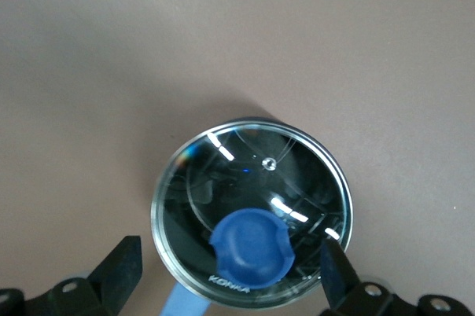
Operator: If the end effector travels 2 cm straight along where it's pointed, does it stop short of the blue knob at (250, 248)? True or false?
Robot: True
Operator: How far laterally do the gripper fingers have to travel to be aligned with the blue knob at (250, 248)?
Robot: Probably 1.0 cm right.
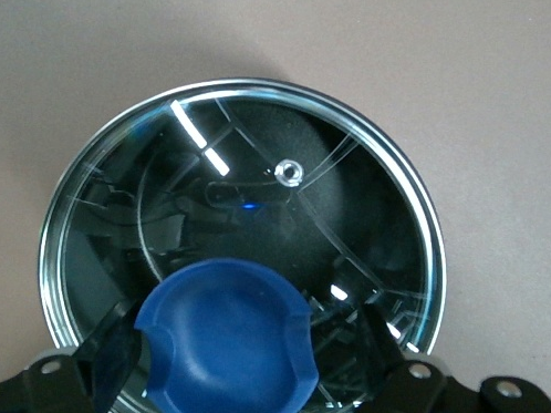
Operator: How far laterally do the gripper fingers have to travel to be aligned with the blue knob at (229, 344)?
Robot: Probably 0.5 cm left.
